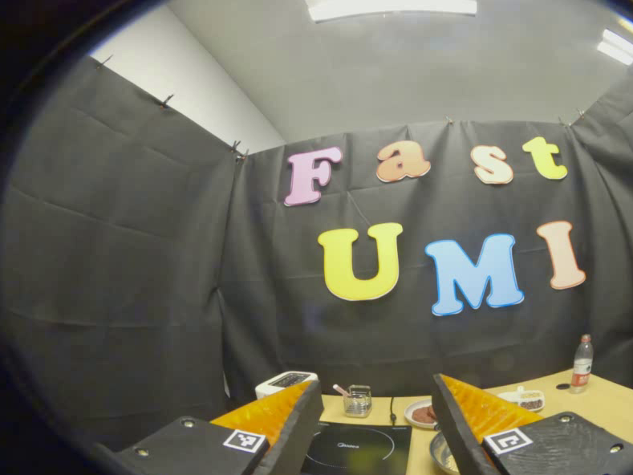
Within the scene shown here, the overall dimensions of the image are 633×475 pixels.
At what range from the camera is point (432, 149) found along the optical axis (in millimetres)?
1085

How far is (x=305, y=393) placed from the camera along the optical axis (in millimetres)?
132

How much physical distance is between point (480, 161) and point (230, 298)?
1413 mm

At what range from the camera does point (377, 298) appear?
961 millimetres

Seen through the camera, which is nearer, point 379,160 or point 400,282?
point 400,282

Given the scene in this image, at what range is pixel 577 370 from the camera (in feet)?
1.171

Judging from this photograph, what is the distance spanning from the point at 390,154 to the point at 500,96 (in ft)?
5.853

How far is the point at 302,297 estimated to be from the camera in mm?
1089

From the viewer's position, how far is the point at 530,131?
887 millimetres

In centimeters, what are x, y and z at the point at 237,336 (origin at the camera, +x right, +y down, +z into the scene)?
(-41.4, 52.8, 113.6)

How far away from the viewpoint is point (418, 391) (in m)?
0.776

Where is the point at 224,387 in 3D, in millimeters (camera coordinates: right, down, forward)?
(-491, 767, 973)

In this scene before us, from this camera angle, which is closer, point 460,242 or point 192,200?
point 460,242

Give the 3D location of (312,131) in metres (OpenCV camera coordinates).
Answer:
(-0.104, -1.337, 2.658)

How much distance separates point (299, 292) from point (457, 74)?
2.374m

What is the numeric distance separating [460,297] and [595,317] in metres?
0.629

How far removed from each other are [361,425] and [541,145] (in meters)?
1.537

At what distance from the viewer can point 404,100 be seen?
2071mm

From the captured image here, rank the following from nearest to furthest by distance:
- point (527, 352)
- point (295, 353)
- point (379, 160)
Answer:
point (527, 352), point (295, 353), point (379, 160)

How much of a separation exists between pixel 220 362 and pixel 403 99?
271.3 cm

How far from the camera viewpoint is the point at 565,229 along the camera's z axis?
69.2cm

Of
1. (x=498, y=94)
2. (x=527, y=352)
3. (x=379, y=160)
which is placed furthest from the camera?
(x=498, y=94)

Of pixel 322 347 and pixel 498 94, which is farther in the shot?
pixel 498 94
